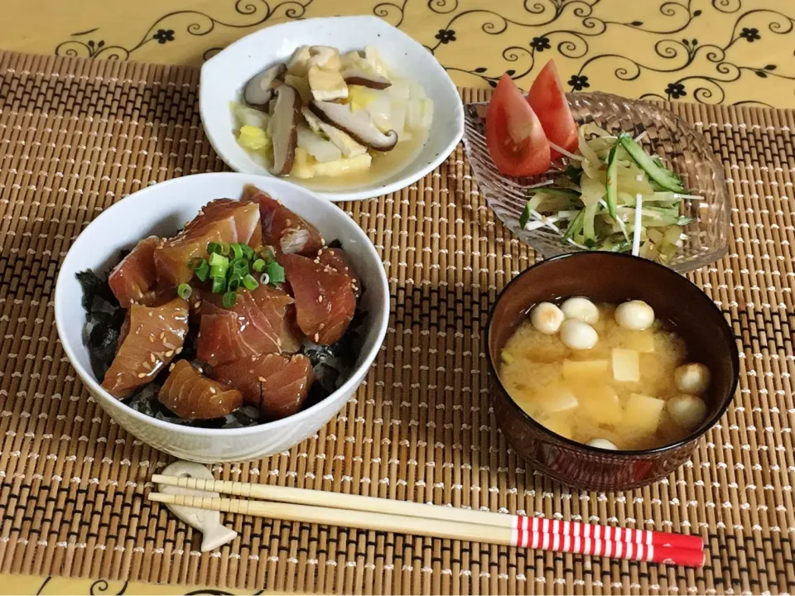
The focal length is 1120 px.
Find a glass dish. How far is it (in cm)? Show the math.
Position in the image: (655, 141)
Opposite edges: (466, 151), (725, 189)
Apparent size = sqrt((725 - 466)^2 + (189 - 151)^2) = 262 px
Physical size ≈ 13.4 cm
Distance from the camera = focal length * physical size / apparent size = 1120 * 13.4 / 262 = 57.3 cm
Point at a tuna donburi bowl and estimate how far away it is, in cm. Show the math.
Position in the image: (222, 313)
Opposite edges: (58, 318), (386, 310)
Apparent size = sqrt((386 - 58)^2 + (318 - 310)^2) = 328 px
Physical size ≈ 13.2 cm
Distance from the camera = focal length * physical size / apparent size = 1120 * 13.2 / 328 = 45.1 cm
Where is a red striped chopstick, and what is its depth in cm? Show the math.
Position in the image: (439, 530)
Opposite edges: (149, 497), (700, 559)
Apparent size = sqrt((700 - 149)^2 + (559 - 497)^2) = 554 px
Physical size ≈ 22.1 cm
Distance from the camera = focal length * physical size / apparent size = 1120 * 22.1 / 554 = 44.7 cm
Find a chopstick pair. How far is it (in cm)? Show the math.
Position in the image: (439, 520)
Opposite edges: (149, 495), (700, 553)
Apparent size = sqrt((700 - 149)^2 + (553 - 495)^2) = 554 px
Physical size ≈ 22.2 cm
Distance from the camera = focal length * physical size / apparent size = 1120 * 22.2 / 554 = 44.9 cm
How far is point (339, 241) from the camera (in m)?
0.49
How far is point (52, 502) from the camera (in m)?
0.45
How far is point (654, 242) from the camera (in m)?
0.55
